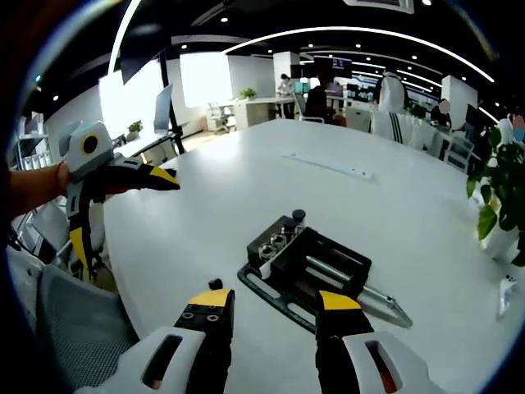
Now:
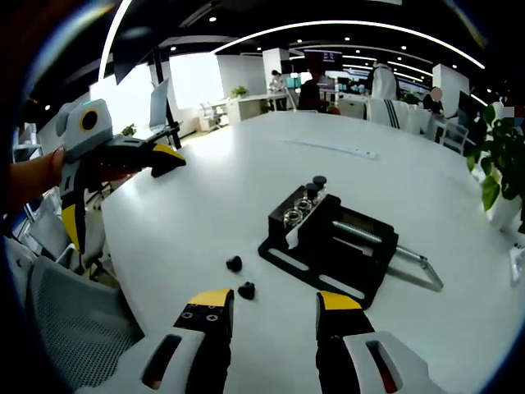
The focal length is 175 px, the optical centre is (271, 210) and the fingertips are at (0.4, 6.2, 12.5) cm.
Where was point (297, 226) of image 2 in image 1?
[270, 260]
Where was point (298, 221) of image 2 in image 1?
[271, 255]
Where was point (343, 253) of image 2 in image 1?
[314, 285]
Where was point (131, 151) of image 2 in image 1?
[130, 172]
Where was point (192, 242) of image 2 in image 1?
[182, 258]
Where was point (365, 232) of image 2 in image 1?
[335, 270]
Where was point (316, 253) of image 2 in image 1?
[289, 283]
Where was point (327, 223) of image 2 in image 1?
[302, 257]
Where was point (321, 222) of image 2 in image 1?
[296, 255]
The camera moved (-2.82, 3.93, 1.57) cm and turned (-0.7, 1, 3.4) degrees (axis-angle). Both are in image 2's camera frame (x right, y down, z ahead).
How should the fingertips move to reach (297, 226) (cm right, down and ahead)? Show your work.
Same point in image 1: (270, 260)
Lens distortion: small
Without the rotation = (270, 260) rotated by (0.7, -1, -3.4) degrees = (270, 258)
Shift in y = 258 - 226 = 32 px
Pixels from centre = 258 - 210 = 48 px
Depth = (focal length · move down - pixels from centre · move ahead) / shift = (175 · 3.93 - 48 · 1.57) / 32 = (687.75 - 75.36) / 32 = 612.39 / 32 = 19.1 cm
Right of the camera = (x - centre x) · depth / focal length = (297 - 271) · 19.1 / 175 = 2.8 cm
Down from the camera = (y - centre y) · depth / focal length = (226 - 210) · 19.1 / 175 = 1.7 cm
From the fingertips = (right, down, depth) - fingertips = (2.8, 1.7, 19.1) - (0.4, 6.2, 12.5) = (2.4, -4.5, 6.6) cm
Would the fingertips close on that exact spot? no
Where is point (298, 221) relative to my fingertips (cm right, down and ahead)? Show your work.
Same point in image 1: (271, 255)
Lens distortion: small
Without the rotation = (271, 255) rotated by (0.7, -1, -3.4) degrees = (271, 253)
Shift in y = 253 - 221 = 32 px
Pixels from centre = 253 - 210 = 43 px
Depth = (focal length · move down - pixels from centre · move ahead) / shift = (175 · 3.93 - 43 · 1.57) / 32 = (687.75 - 67.51) / 32 = 620.24 / 32 = 19.4 cm
Right of the camera = (x - centre x) · depth / focal length = (298 - 271) · 19.4 / 175 = 3.0 cm
Down from the camera = (y - centre y) · depth / focal length = (221 - 210) · 19.4 / 175 = 1.2 cm
From the fingertips = (right, down, depth) - fingertips = (3.0, 1.2, 19.4) - (0.4, 6.2, 12.5) = (2.6, -5.0, 6.9) cm
Would the fingertips close on that exact spot? no
